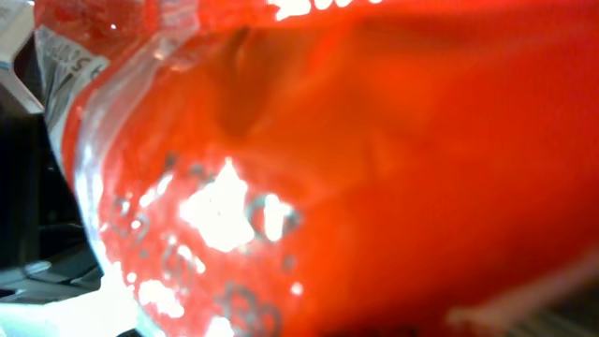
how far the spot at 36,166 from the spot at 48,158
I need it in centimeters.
0.6 centimeters
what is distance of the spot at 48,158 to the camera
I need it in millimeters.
119 millimeters
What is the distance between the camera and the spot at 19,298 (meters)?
0.115 meters
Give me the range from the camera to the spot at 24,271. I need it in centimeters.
9.8 centimeters
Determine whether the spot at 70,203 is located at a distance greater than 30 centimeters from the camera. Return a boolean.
false
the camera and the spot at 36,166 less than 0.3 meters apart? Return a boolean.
true
